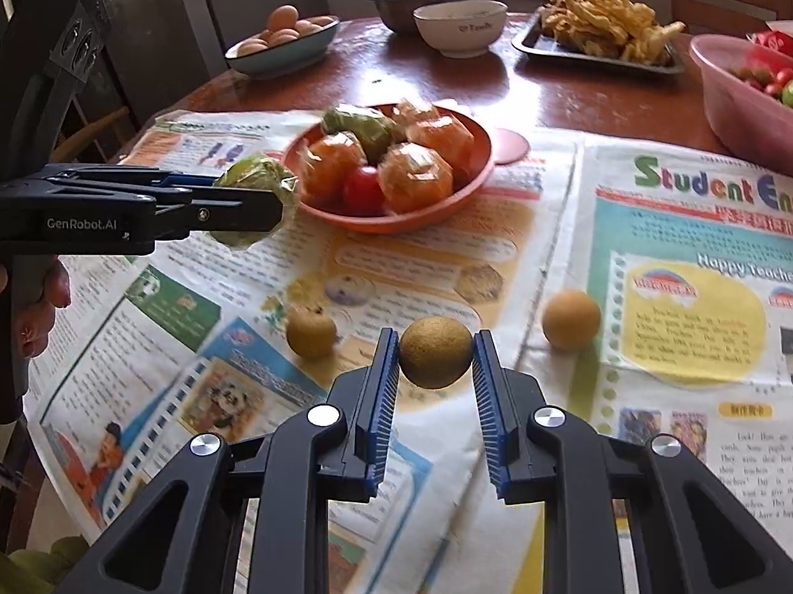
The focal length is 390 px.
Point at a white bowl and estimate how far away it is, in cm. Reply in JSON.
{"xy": [458, 28], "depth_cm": 39.0}
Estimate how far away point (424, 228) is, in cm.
22.9
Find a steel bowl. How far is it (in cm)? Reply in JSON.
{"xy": [398, 2], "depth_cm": 47.6}
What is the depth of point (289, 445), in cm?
6.4
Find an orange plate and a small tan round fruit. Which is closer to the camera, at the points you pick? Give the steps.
Orange plate: at (363, 224), depth: about 20.0 cm
Small tan round fruit: at (572, 319), depth: about 15.3 cm
Compare the depths: 15.3 < 20.0
Answer: small tan round fruit
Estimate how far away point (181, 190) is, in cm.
13.0
